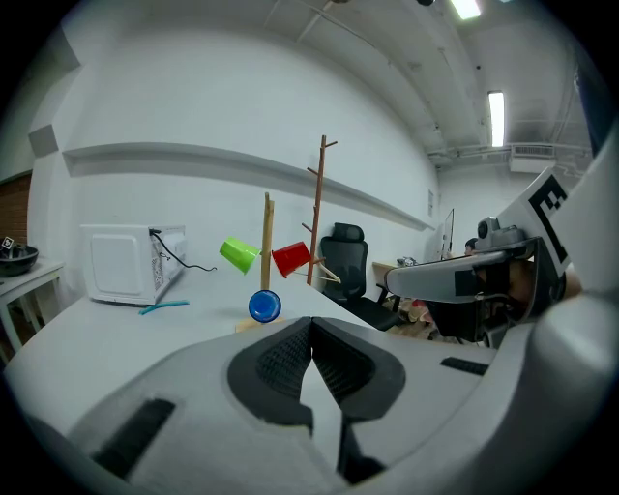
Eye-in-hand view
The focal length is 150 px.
### Please report the distance between the lens and the surface at [396, 229].
A) 3.54 m
B) 2.00 m
C) 6.26 m
B) 2.00 m

### Compute the depth of the surface at [243, 245] in camera coordinates.
A) 0.31 m
B) 0.04 m
C) 0.08 m
D) 0.16 m
A) 0.31 m

### Given 0.9 m, is the surface at [388, 240] nearer the camera than that?
A) No
B) Yes
A) No

### The surface at [414, 288] is how far from the camera?
A) 0.09 m
B) 0.19 m
A) 0.09 m

### What's the z-distance of the surface at [337, 114] from the camera?
A) 0.76 m
B) 0.53 m
C) 1.11 m
C) 1.11 m

### How far back from the lens is the surface at [228, 138]?
A) 0.72 m
B) 1.26 m
A) 0.72 m

### The surface at [243, 245] and the surface at [396, 229]: distance?
A) 1.53 m
B) 2.24 m
B) 2.24 m

### From where this photo was taken, how far away is the surface at [442, 254]?
A) 4.45 m
B) 2.72 m
C) 7.29 m
B) 2.72 m

